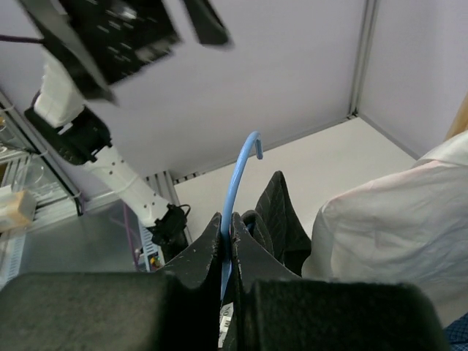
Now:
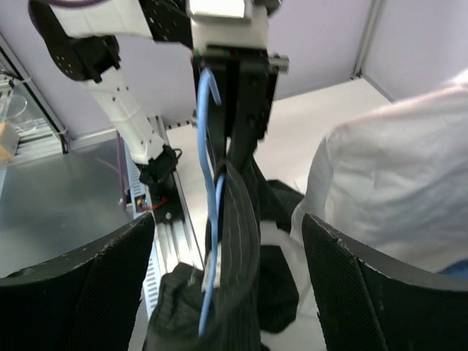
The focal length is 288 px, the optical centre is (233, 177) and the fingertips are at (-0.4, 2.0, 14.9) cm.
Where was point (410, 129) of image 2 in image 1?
[399, 199]
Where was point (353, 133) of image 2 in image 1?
[346, 204]
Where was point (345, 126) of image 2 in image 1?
[337, 200]
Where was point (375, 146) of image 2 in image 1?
[369, 214]
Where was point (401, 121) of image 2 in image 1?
[389, 192]
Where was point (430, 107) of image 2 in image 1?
[414, 180]
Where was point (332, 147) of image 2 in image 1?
[328, 216]
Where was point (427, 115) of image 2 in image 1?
[413, 186]
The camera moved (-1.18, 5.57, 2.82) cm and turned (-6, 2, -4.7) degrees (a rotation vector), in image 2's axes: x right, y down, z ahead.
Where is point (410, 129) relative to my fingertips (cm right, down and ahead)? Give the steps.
Same point in image 1: (399, 199)
Lens distortion: small
With the camera's turn undone = (399, 199) rotated by (6, -2, 4.7) degrees = (384, 181)
Parallax in y = 181 - 129 = 52 px
Pixels from centre = 181 - 177 = 4 px
Depth = (focal length * move down - pixels from centre * move ahead) / parallax = (288 * 5.57 - 4 * 2.82) / 52 = (1604.16 - 11.28) / 52 = 1592.88 / 52 = 30.6 cm
Right of the camera ≈ 19.1 cm
Down from the camera ≈ -5.2 cm
Offset = (right, down, depth) - fingertips = (19.1, -5.2, 30.6) - (-0.4, 2.0, 14.9) = (19.5, -7.2, 15.7) cm
Would closing now pinch that exact spot? no
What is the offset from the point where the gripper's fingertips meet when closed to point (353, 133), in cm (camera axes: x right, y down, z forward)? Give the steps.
Same point in image 1: (346, 204)
Lens distortion: small
With the camera's turn undone = (346, 204) rotated by (6, -2, 4.7) degrees = (333, 182)
Parallax in y = 182 - 133 = 49 px
Pixels from centre = 182 - 177 = 5 px
Depth = (focal length * move down - pixels from centre * move ahead) / parallax = (288 * 5.57 - 5 * 2.82) / 49 = (1604.16 - 14.1) / 49 = 1590.06 / 49 = 32.5 cm
Right of the camera ≈ 13.6 cm
Down from the camera ≈ -5.1 cm
Offset = (right, down, depth) - fingertips = (13.6, -5.1, 32.5) - (-0.4, 2.0, 14.9) = (14.0, -7.1, 17.6) cm
Would closing now pinch that exact spot? no
